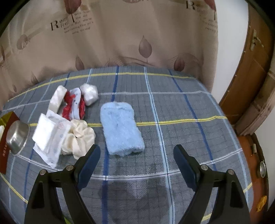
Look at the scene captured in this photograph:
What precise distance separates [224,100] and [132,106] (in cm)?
74.6

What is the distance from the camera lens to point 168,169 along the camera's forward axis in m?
0.16

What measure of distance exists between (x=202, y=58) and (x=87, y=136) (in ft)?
1.54

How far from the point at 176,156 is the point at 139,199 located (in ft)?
0.33

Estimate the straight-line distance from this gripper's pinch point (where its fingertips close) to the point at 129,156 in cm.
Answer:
6.3

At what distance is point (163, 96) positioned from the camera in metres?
0.29

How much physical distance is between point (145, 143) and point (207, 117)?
0.18 meters

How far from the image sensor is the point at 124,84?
12.73 inches

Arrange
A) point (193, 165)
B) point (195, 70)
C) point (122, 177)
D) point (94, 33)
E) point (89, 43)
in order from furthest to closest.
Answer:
point (195, 70), point (89, 43), point (94, 33), point (122, 177), point (193, 165)

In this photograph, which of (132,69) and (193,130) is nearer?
(193,130)

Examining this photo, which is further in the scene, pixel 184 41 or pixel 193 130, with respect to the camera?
pixel 184 41

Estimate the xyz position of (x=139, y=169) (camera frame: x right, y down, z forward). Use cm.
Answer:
(0.5, 8.8, 16.4)

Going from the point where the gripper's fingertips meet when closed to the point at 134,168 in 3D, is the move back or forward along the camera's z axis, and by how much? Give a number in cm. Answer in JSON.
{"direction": "forward", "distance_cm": 3.6}

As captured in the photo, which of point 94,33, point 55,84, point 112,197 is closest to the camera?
point 112,197

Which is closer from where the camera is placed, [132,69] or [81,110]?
[81,110]

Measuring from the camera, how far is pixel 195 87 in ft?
1.09

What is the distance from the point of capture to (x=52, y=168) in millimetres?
144

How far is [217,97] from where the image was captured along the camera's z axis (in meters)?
0.57

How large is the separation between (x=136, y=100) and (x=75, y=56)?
0.32 meters

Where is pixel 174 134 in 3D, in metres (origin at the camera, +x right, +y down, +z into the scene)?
(0.079, 0.037, 0.211)

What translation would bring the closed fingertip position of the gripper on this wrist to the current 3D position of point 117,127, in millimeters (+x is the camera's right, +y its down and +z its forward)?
(-35, -18, 51)

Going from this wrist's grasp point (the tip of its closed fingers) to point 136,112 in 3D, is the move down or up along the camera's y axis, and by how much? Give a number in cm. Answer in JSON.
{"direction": "up", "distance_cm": 4.8}

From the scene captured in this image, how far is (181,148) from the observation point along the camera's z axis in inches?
3.69

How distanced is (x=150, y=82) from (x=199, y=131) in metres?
0.22

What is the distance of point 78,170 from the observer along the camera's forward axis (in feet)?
0.21

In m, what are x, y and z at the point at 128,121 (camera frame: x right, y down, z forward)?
(-0.015, 0.008, 0.189)

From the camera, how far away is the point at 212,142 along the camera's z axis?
0.19 metres
